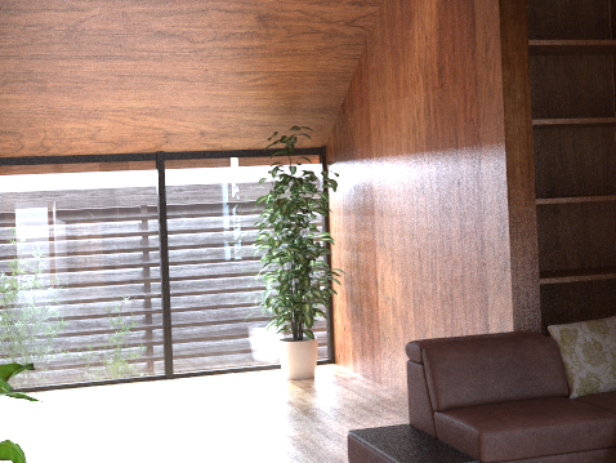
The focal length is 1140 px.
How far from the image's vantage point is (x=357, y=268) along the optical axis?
25.0 ft

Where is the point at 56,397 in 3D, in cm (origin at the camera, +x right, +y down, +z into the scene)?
(-160, 105, 743)

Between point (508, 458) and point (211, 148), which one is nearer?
point (508, 458)

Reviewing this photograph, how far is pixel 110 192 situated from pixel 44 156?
1.62 feet

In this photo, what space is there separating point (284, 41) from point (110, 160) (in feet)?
5.15

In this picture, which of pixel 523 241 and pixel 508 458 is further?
pixel 523 241

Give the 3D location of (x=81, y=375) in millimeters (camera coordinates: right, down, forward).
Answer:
(-1513, 964, 7813)

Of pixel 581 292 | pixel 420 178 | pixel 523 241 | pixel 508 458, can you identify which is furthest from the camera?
pixel 420 178

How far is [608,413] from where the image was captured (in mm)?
4580

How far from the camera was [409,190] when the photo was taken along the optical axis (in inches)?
260

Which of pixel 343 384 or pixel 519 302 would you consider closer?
pixel 519 302

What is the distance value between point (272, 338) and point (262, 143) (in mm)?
1379

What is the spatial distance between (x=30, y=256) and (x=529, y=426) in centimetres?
426

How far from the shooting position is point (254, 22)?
6.84 meters

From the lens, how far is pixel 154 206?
7.91 m

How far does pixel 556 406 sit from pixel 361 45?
10.6ft

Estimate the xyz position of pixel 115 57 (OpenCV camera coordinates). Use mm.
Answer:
(-1158, -1049, 6903)

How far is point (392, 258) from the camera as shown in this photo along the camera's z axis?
22.8 ft

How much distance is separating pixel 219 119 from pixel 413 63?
1.73m

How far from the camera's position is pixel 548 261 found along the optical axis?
19.2 feet

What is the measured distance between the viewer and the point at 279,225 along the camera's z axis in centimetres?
760

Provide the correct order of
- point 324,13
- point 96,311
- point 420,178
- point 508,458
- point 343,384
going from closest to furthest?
point 508,458, point 420,178, point 324,13, point 343,384, point 96,311

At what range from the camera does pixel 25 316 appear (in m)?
7.71
